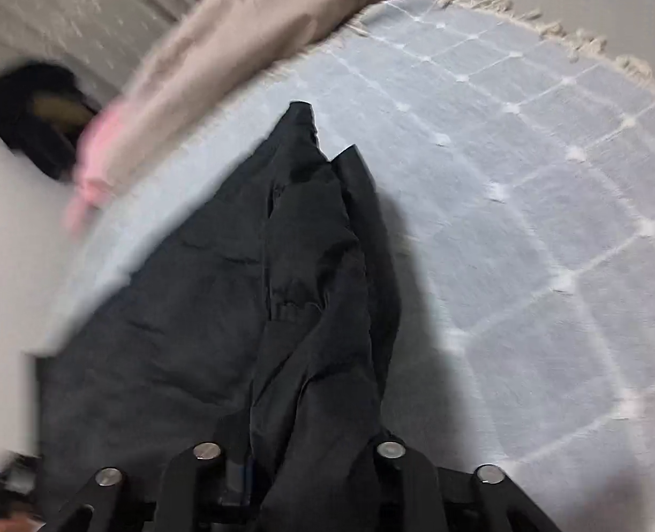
How far from the camera would you say the surface at (449, 193) is?
a) 21.3 centimetres
b) 14.5 centimetres
a)
The surface at (423, 267) closer than 26 centimetres to the lens?
a) Yes
b) No
a)
what is distance of the surface at (449, 399) to the camera
a) 3.6 centimetres
b) 14.9 centimetres
c) 9.3 centimetres
d) 5.8 centimetres
b)
